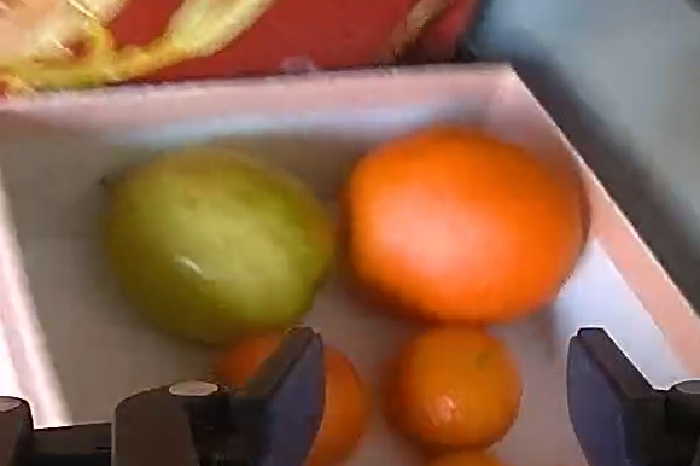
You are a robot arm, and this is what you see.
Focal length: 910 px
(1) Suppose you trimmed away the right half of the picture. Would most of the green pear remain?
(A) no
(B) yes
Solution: B
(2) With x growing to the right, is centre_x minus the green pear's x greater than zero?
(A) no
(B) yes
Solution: B
